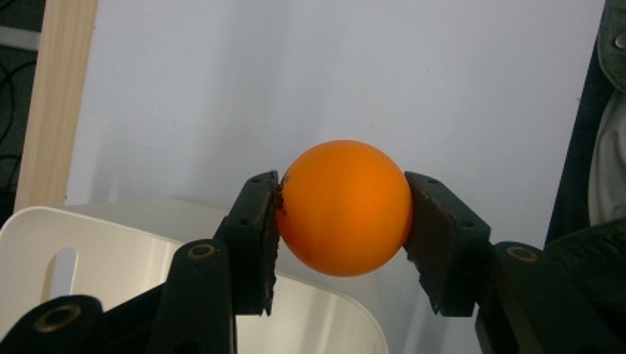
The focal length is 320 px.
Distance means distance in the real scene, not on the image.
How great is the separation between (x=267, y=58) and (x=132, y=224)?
211 mm

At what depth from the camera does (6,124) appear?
4.441ft

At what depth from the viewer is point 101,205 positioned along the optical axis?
9.06 inches

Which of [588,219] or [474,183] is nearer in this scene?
[474,183]

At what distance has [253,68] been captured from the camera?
0.332m

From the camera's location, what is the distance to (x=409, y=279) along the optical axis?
30.8cm

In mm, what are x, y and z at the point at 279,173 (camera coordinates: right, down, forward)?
(-34, -4, 330)

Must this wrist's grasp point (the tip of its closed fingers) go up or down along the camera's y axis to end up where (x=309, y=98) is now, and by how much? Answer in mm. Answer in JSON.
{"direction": "up", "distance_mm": 87}

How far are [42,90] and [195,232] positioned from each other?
34.7 cm

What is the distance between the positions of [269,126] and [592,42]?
11.67 inches

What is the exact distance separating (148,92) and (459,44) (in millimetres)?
326

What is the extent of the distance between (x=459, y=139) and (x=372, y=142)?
0.261 feet

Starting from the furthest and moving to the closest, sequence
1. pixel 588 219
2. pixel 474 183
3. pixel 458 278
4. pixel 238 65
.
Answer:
pixel 588 219 → pixel 238 65 → pixel 474 183 → pixel 458 278

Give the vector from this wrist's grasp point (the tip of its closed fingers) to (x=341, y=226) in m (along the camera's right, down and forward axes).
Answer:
(-0.003, 0.004, -0.040)

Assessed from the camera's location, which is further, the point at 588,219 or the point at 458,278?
the point at 588,219

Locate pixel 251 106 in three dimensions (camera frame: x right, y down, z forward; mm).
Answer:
(-64, -73, 333)

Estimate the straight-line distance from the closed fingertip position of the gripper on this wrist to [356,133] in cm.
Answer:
20.9

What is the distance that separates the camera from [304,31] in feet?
1.052

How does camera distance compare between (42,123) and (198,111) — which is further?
(42,123)

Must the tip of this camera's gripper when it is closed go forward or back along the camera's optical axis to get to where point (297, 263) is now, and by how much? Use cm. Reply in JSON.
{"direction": "forward", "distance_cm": 8.2}

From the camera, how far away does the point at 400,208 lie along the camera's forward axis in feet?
0.257

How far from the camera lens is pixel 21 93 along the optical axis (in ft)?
4.402

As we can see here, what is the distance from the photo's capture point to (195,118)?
0.346 metres

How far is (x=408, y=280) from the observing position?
30.9cm

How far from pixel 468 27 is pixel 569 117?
0.118 metres

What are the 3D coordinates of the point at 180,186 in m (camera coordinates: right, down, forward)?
(-0.145, 0.010, 0.351)

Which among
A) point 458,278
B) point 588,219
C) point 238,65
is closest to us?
point 458,278
